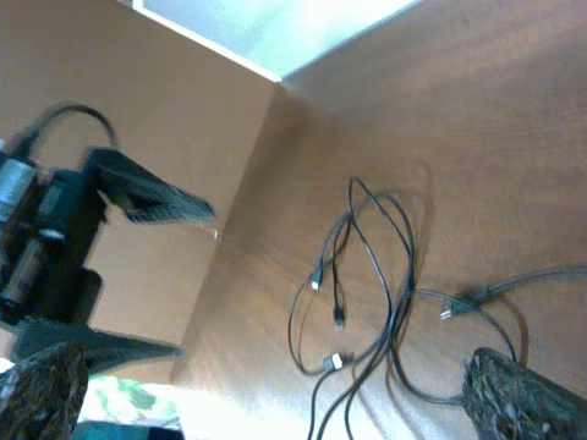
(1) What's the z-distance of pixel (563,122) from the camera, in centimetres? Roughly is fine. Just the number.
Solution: 30
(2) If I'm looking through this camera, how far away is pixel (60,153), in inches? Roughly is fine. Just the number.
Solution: 32
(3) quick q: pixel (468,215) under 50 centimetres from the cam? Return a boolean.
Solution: true
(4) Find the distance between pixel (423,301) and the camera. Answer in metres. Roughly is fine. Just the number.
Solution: 0.36
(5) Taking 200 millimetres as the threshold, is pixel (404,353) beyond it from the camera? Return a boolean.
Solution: true
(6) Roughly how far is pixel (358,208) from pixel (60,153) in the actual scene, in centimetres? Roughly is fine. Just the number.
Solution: 67
